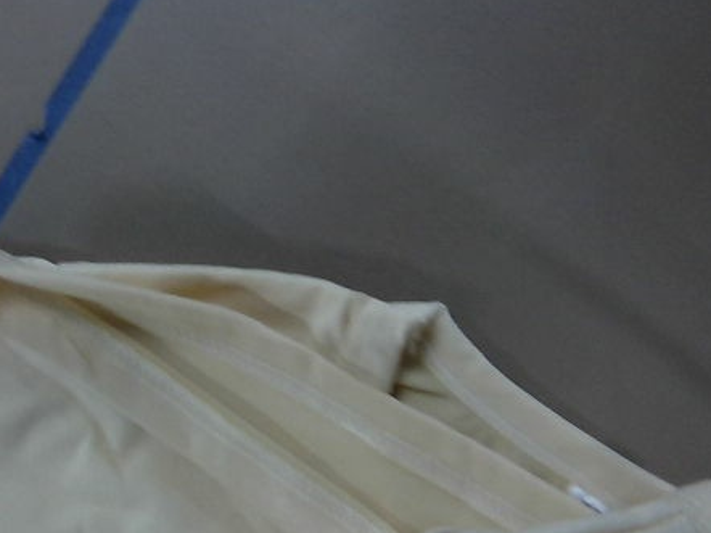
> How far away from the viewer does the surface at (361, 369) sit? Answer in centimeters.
24.4
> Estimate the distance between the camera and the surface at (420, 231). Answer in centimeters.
24.5
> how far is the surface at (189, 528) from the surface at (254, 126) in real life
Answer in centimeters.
14.1
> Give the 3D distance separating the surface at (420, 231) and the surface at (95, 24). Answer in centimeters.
13.8
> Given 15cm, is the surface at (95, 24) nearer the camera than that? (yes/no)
no
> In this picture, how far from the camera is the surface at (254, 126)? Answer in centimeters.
25.3
